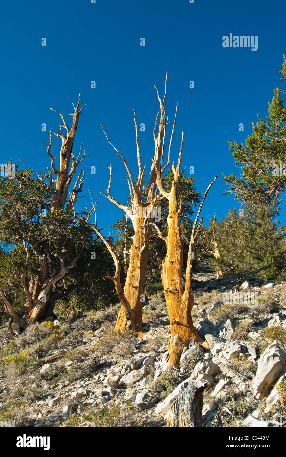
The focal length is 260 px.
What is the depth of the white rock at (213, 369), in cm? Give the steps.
Edges: (206, 364), (220, 371)
Actual size ≈ 25.6 cm
Size in the image = √((220 - 206)² + (371 - 364)²) = 16 px
Depth = focal length · actual size / size in the image = 260 · 25.6 / 16 = 416.0 cm
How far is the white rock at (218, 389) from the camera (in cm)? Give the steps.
Edges: (225, 379), (211, 396)
Actual size ≈ 33.7 cm
Size in the image = √((225 - 211)² + (396 - 379)²) = 22 px
Depth = focal length · actual size / size in the image = 260 · 33.7 / 22 = 398.3 cm
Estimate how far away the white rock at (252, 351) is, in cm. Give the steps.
Edges: (251, 345), (254, 359)
Actual size ≈ 25.5 cm
Size in the image = √((254 - 251)² + (359 - 345)²) = 14 px
Depth = focal length · actual size / size in the image = 260 · 25.5 / 14 = 473.6 cm
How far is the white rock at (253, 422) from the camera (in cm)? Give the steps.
Edges: (241, 423), (267, 423)
Actual size ≈ 30.9 cm
Size in the image = 267 - 241 = 26 px
Depth = focal length · actual size / size in the image = 260 · 30.9 / 26 = 309.0 cm
